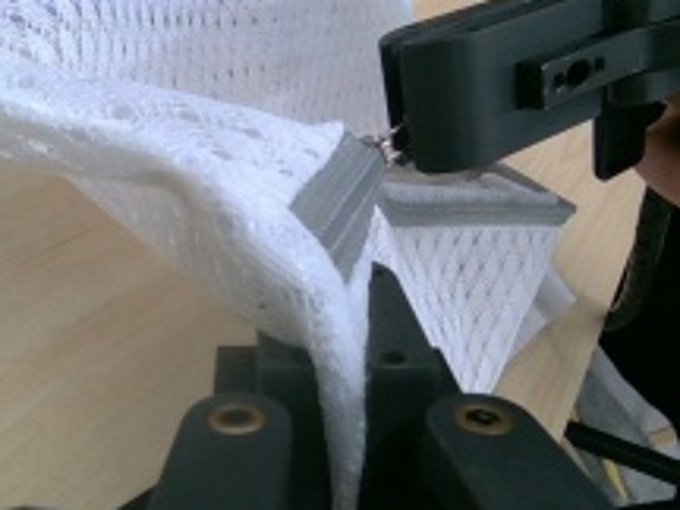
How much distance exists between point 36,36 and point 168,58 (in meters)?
0.042

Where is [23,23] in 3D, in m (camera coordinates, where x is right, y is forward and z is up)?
(-0.079, 0.163, 0.058)

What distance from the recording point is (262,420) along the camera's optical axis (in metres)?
0.072

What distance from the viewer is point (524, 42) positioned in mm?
121

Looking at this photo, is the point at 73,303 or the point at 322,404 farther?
the point at 73,303

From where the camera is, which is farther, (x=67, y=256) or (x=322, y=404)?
(x=67, y=256)

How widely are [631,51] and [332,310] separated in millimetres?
81

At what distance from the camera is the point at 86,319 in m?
0.160

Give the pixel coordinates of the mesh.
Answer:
(218, 190)

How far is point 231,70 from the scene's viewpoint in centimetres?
21.7

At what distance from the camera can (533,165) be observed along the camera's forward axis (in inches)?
15.46

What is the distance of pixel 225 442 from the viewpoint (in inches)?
2.66

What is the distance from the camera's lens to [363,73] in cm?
26.1

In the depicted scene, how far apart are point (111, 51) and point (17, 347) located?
0.086 metres

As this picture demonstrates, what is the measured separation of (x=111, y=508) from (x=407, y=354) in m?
0.097

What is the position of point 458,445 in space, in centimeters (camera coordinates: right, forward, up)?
(1.1, 6.9, -1.9)

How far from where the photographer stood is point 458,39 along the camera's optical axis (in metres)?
0.115
